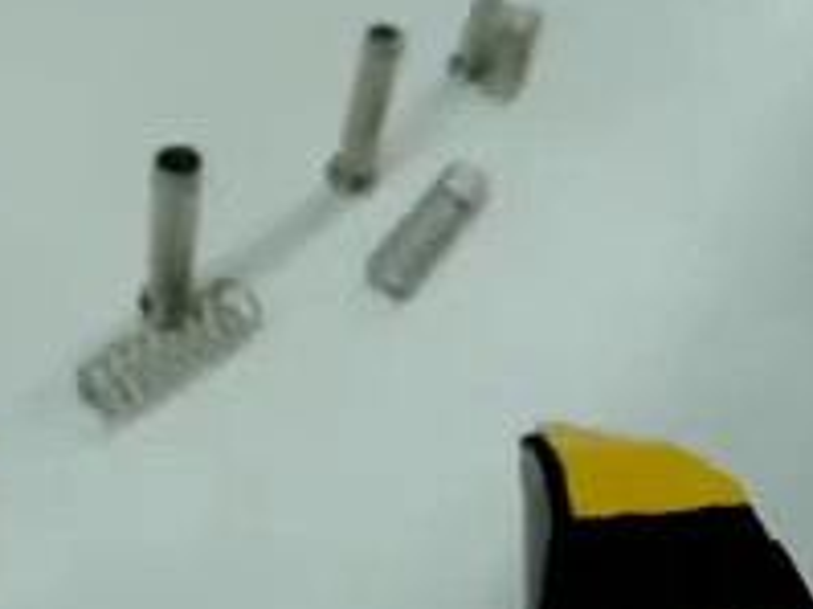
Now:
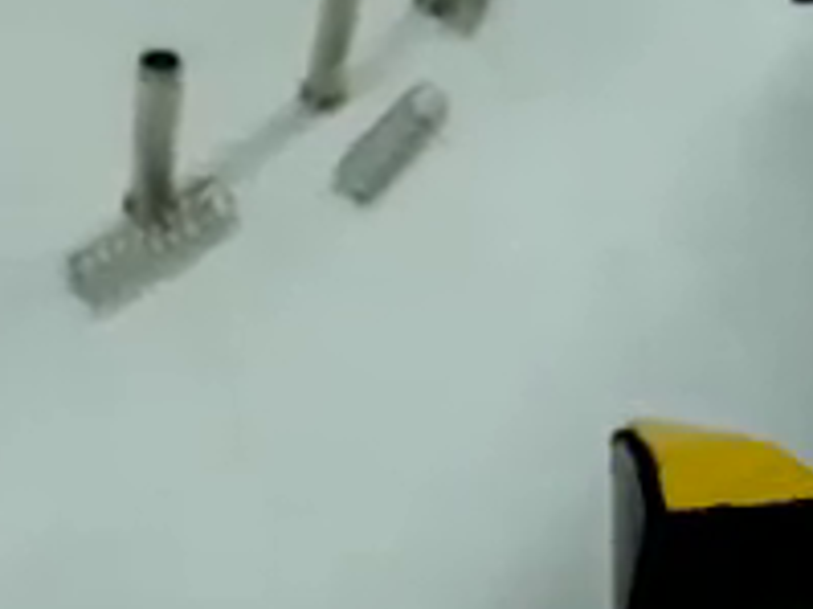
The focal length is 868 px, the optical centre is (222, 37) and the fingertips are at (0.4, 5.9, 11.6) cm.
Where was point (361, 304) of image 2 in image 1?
[396, 412]
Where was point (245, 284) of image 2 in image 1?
[271, 390]
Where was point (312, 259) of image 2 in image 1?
[343, 360]
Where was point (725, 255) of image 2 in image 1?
[772, 338]
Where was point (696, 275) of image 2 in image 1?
[740, 354]
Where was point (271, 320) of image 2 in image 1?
[299, 433]
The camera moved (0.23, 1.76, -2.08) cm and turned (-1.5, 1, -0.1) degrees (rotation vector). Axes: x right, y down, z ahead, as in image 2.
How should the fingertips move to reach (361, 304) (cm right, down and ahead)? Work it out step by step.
Match in image 1: (396, 412)
Lens distortion: too large to triangulate
Depth by eye ≈ 23.6 cm
Right of the camera ≈ 3.9 cm
Down from the camera ≈ 7.6 cm
From the fingertips = (right, down, depth) - fingertips = (3.9, 7.6, 23.6) - (0.4, 5.9, 11.6) = (3.5, 1.7, 12.0) cm
Between the fingers? no
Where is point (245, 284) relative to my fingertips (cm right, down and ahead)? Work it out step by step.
Match in image 1: (271, 390)
Lens distortion: too large to triangulate
Depth by eye ≈ 23.8 cm
Right of the camera ≈ 0.6 cm
Down from the camera ≈ 7.0 cm
From the fingertips = (right, down, depth) - fingertips = (0.6, 7.0, 23.8) - (0.4, 5.9, 11.6) = (0.2, 1.1, 12.2) cm
Between the fingers? no
